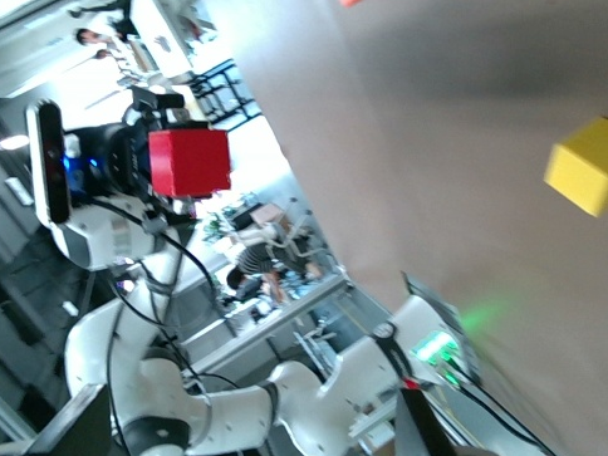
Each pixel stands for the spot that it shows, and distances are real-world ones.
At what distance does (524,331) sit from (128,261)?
56.6 cm

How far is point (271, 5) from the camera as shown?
0.907 meters

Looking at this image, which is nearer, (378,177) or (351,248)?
(378,177)

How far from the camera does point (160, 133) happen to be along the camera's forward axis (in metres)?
0.373

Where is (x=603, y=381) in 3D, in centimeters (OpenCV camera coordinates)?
(37.0, 18.9, 60.9)

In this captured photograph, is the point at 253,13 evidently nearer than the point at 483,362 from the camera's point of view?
No

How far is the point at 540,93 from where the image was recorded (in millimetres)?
441

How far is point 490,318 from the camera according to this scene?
80.8 cm

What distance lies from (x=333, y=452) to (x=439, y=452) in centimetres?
89.9

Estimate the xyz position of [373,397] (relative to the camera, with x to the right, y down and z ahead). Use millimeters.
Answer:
(139, 339, 978)

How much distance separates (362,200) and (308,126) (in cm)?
21.8

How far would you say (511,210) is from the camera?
1.911ft

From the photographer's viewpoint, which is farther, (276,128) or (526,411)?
(276,128)

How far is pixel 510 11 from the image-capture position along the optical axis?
16.51 inches

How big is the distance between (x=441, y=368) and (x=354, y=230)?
413 mm

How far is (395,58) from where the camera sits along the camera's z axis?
62.7cm

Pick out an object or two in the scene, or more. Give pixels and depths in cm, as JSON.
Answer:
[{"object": "red block", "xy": [190, 161], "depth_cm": 36.9}]

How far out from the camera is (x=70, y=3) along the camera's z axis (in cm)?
122.5
